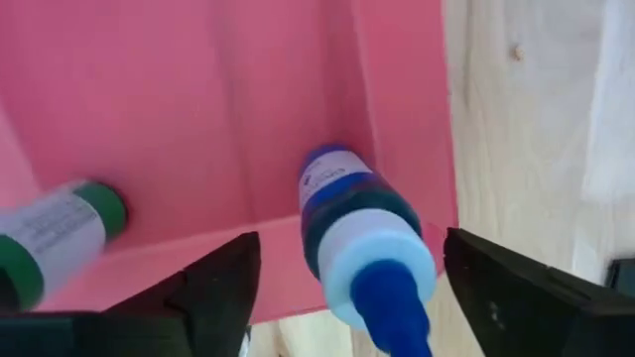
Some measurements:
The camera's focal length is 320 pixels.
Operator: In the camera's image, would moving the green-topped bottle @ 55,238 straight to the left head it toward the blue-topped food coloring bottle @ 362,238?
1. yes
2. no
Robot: 2. no
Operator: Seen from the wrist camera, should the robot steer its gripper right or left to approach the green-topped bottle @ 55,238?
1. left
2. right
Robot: 1. left
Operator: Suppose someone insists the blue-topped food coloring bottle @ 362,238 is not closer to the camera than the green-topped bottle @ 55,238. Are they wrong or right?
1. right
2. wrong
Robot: 2. wrong
